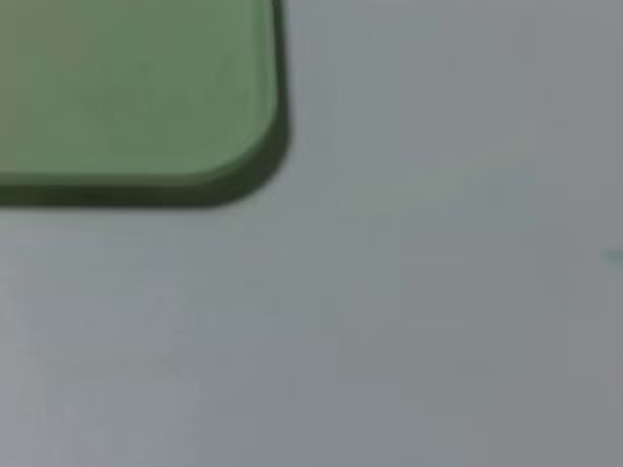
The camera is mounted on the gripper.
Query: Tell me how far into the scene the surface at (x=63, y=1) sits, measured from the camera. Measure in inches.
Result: I'd estimate 17.2 inches.
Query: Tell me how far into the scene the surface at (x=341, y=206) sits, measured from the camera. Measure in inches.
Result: I'd estimate 16.2 inches.
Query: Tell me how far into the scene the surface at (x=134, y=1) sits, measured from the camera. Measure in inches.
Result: I'd estimate 17.3 inches.
